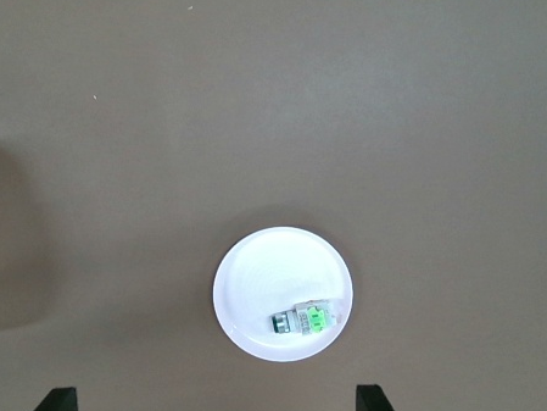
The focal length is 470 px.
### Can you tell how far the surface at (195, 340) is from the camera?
646 millimeters from the camera.

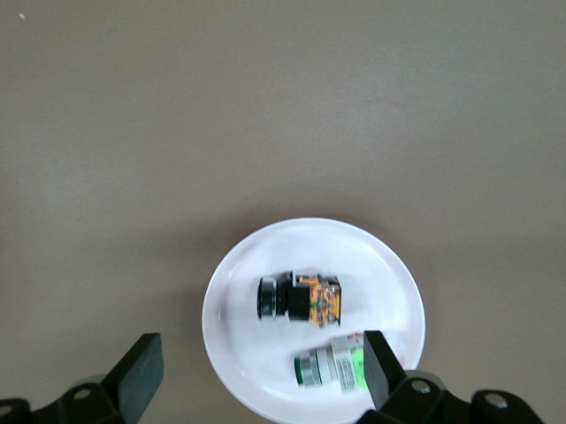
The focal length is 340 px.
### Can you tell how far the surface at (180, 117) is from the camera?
288 millimeters from the camera.

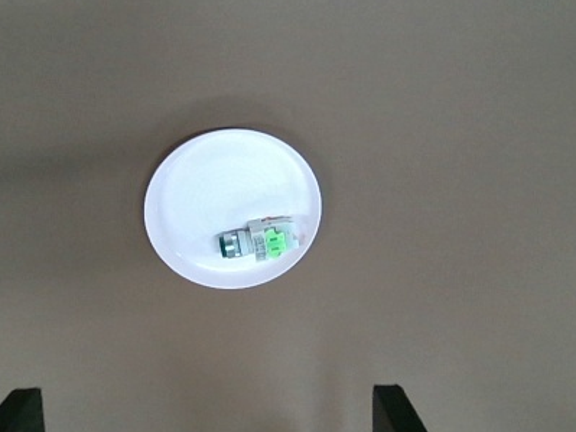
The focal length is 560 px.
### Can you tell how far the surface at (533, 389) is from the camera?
787 millimeters from the camera.

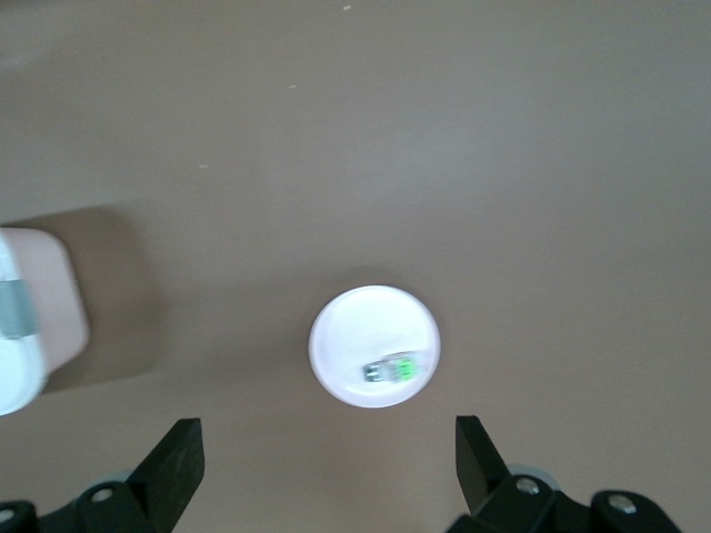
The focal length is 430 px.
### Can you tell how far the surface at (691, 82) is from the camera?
594 millimeters from the camera.

